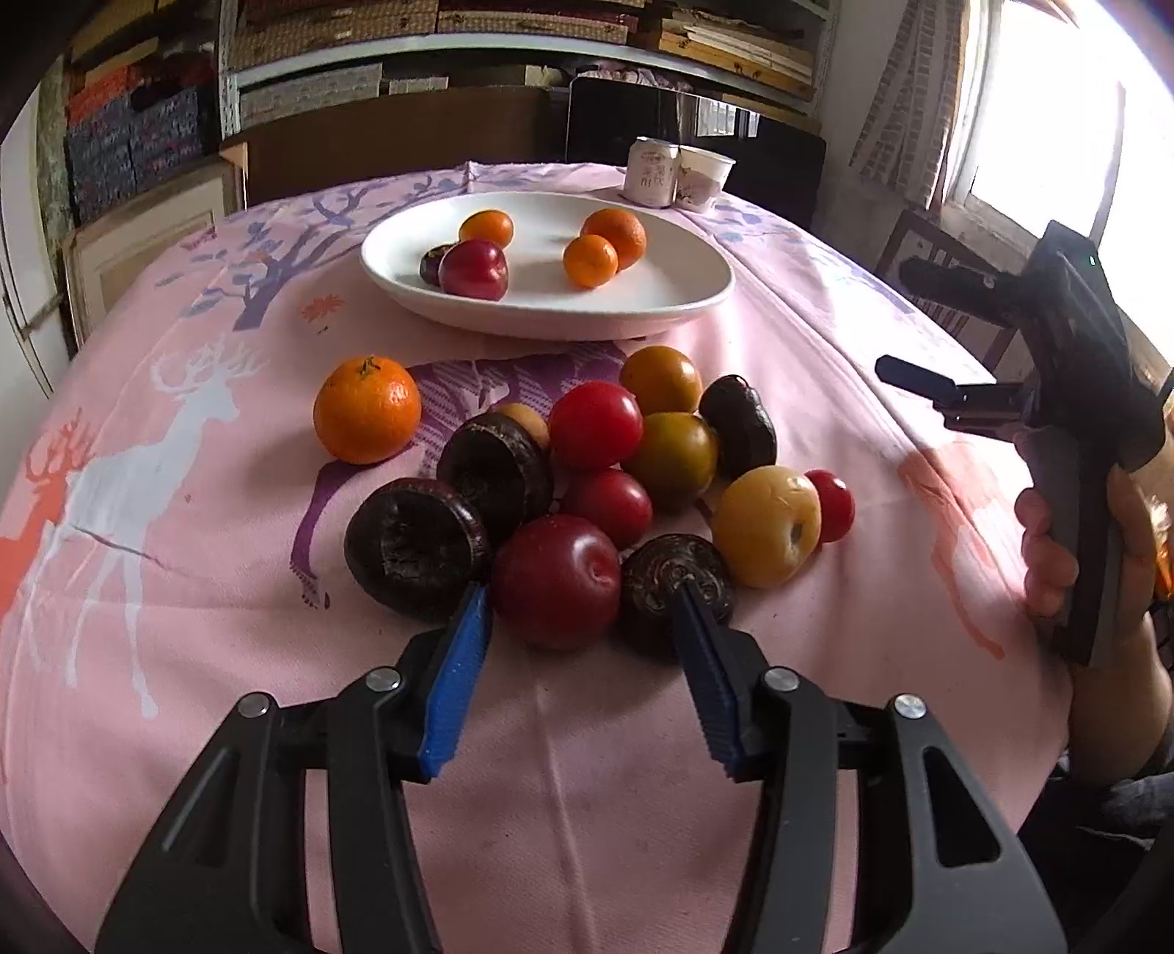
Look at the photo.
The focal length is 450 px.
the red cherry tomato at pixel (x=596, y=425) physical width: 3.2cm
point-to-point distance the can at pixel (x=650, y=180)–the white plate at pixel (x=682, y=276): 26.5cm
